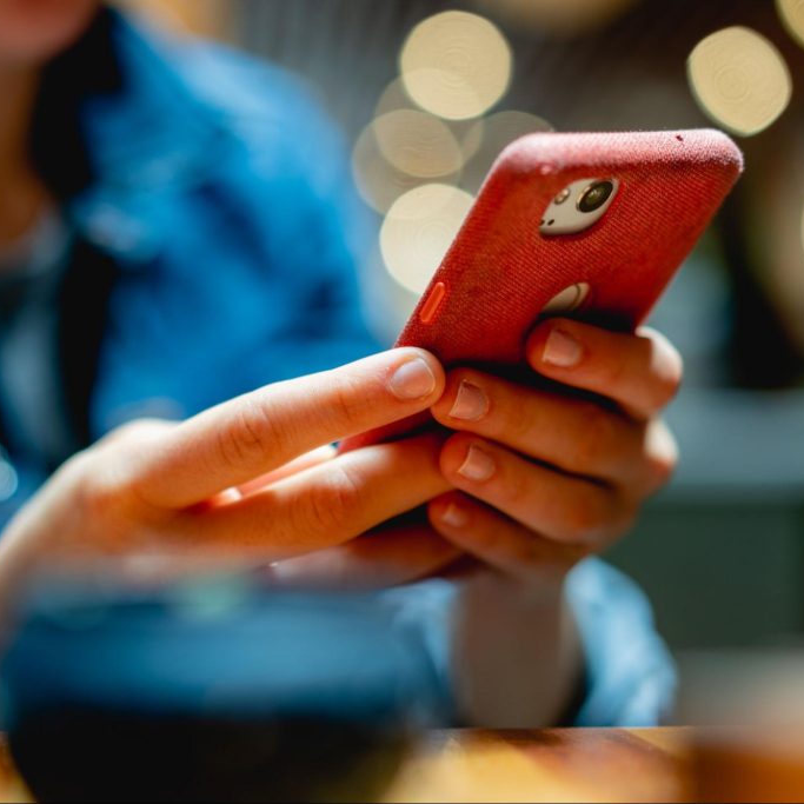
(1) How far does the camera sit from the smartphone? No need to be exact. Don't use digits.
Solution: thirty-six centimetres
(2) Calculate the distance from point <615, 431> to the smartphone @ <566, 241>. No need to be exact. Don't use digits.
Solution: eight centimetres
(3) what depth is point <540, 655> at
No need to be exact. Don't use digits.
Solution: fifty-one centimetres
(4) Calculate the distance from point <540, 655> to point <510, 686>. No need to be exact. Don't use digits.
Solution: two centimetres
(5) checking depth order, point <615, 431> or point <510, 686> nearer the camera?
Solution: point <615, 431>
(6) From the viewpoint of this shot, is point <470, 631> under 30 centimetres away?
Solution: no
